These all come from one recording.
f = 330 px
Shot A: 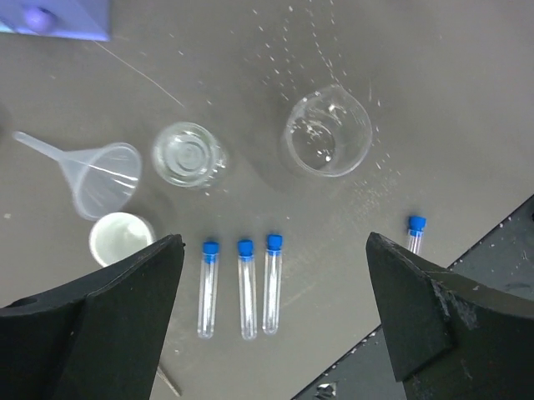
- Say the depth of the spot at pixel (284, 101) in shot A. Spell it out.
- eleven inches
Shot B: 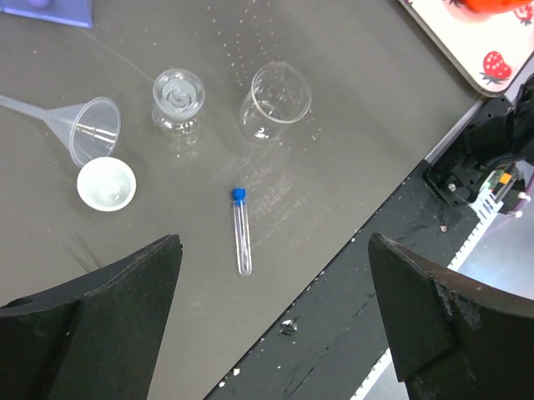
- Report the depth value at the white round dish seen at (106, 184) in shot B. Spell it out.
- eleven inches
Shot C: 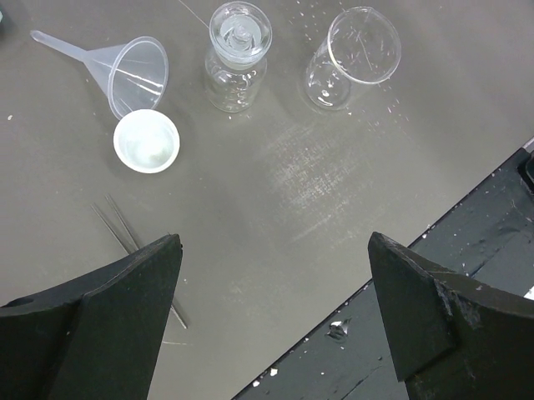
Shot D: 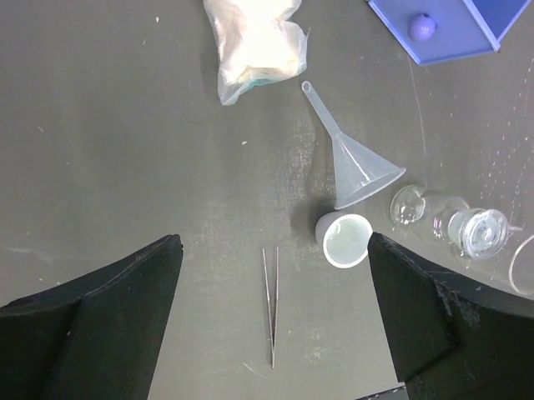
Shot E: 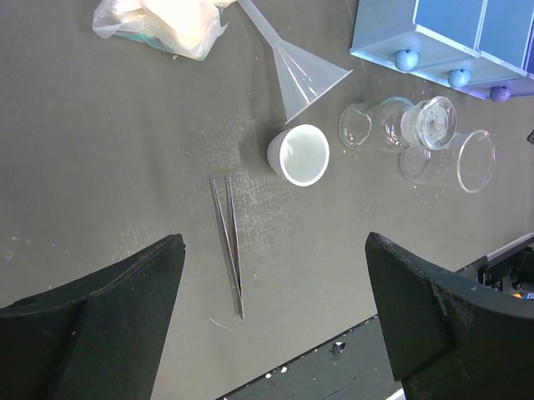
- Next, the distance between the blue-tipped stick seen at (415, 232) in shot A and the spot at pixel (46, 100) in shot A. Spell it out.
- thirteen inches
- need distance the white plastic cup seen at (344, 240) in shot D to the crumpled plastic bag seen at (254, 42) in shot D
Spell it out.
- seven inches
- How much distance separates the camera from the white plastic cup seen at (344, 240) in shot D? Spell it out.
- eleven inches
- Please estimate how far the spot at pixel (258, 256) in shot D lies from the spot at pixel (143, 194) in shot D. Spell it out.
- four inches
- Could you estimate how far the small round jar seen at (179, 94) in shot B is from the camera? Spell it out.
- ten inches
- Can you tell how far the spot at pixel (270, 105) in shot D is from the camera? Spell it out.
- ten inches
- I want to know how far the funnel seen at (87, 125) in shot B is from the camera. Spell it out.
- eleven inches
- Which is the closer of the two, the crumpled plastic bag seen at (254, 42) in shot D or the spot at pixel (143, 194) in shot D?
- the crumpled plastic bag seen at (254, 42) in shot D
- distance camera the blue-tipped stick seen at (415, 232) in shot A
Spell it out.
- eleven inches
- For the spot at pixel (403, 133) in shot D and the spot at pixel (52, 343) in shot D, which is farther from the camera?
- the spot at pixel (403, 133) in shot D
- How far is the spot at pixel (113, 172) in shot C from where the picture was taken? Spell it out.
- ten inches
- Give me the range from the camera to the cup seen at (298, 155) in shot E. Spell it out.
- eleven inches
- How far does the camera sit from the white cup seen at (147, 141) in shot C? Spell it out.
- nine inches
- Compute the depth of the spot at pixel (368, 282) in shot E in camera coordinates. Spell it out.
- fourteen inches
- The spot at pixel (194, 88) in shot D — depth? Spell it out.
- ten inches
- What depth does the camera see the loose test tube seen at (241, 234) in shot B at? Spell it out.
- thirteen inches
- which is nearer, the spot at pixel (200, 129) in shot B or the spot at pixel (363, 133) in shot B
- the spot at pixel (200, 129) in shot B
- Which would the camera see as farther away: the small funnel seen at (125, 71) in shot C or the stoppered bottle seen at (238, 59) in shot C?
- the small funnel
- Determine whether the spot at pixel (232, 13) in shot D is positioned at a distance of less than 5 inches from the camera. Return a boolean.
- false
